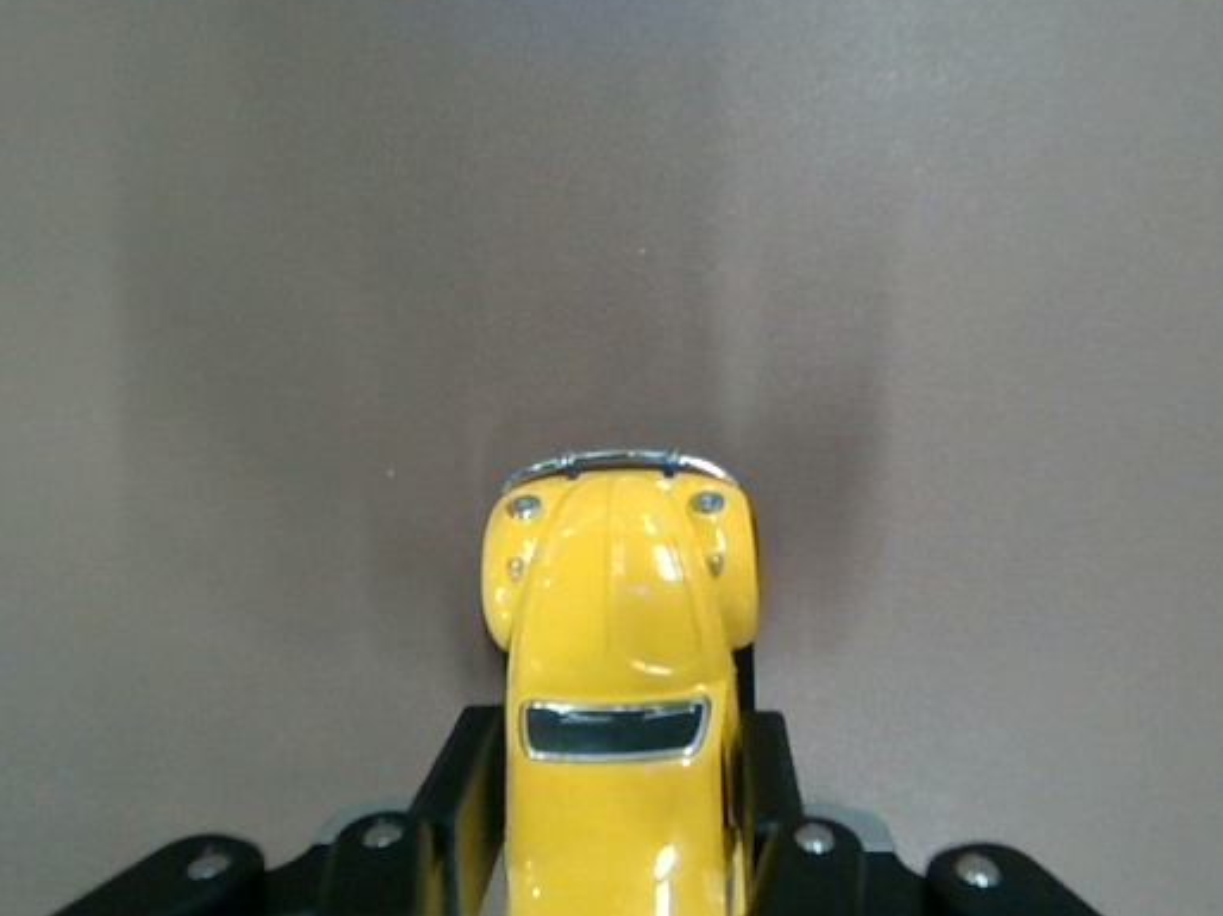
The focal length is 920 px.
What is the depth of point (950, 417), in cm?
16.9
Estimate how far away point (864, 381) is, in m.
0.168
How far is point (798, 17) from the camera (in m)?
0.163
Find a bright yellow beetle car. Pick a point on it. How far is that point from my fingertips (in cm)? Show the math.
Where the fingertips would meet: pixel (628, 762), depth ≈ 16.4 cm
Bright yellow beetle car: pixel (617, 553), depth ≈ 14.1 cm
Ahead = object depth − fingertip depth = 14.1 − 16.4 = -2.3 cm
Right of the fingertips ≈ 0.0 cm
Down from the fingertips ≈ -4.1 cm
Straight-line distance = √(ahead² + right² + down²) = √((-2.3)² + 0.0² + (-4.1)²) = 4.7 cm
